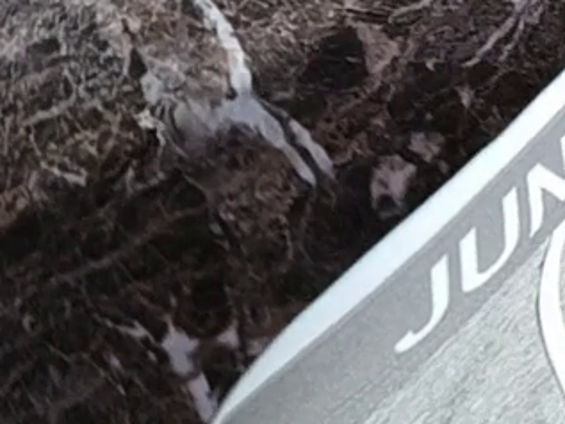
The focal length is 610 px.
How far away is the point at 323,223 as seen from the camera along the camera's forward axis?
0.149 metres

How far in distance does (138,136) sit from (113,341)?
0.047 m

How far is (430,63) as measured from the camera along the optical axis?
0.531 ft

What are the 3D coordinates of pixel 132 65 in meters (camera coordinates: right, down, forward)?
(-0.035, -0.035, 0.138)

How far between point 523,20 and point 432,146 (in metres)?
0.055

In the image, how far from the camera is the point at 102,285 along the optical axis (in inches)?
5.24

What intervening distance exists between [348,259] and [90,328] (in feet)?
0.210

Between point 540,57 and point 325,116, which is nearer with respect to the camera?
point 325,116

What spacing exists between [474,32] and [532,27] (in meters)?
0.024

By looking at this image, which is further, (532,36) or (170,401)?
(532,36)

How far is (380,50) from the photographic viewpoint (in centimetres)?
15.7

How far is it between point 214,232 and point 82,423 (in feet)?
0.178

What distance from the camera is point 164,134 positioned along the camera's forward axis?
0.456ft

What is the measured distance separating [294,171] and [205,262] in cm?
3.1

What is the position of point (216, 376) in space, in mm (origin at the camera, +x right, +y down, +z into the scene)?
(-15, 39, 140)

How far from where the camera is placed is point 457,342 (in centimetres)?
15.2

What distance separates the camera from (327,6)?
6.04 inches

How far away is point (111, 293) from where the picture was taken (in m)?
0.134

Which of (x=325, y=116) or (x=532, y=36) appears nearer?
(x=325, y=116)

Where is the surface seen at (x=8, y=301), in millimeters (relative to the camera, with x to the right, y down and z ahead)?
(-61, 21, 126)

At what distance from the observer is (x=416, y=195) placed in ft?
0.516
